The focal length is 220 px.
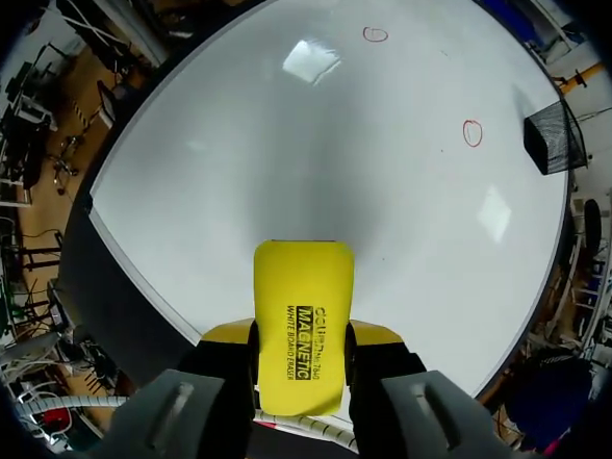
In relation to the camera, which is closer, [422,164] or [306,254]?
[306,254]

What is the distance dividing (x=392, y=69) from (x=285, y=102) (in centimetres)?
12.5

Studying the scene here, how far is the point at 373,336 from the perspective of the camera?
0.082 m

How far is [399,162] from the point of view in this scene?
0.572 feet

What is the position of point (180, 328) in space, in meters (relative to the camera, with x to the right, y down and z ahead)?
(-0.122, 0.097, 0.173)

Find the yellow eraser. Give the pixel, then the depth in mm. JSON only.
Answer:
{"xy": [303, 316], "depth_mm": 91}

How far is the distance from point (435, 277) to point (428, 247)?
3.0 centimetres

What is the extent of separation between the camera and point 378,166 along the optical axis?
174 mm

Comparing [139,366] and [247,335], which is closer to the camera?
[247,335]

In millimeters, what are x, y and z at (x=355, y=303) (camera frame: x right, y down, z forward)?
(42, 62, 174)

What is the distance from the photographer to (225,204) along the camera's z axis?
0.571 ft

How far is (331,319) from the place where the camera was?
9.1cm

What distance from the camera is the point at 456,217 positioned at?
174 millimetres

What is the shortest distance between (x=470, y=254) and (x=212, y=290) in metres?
0.248

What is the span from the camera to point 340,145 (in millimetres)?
174

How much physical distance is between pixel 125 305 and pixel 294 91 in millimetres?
289

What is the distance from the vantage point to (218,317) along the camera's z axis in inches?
6.84
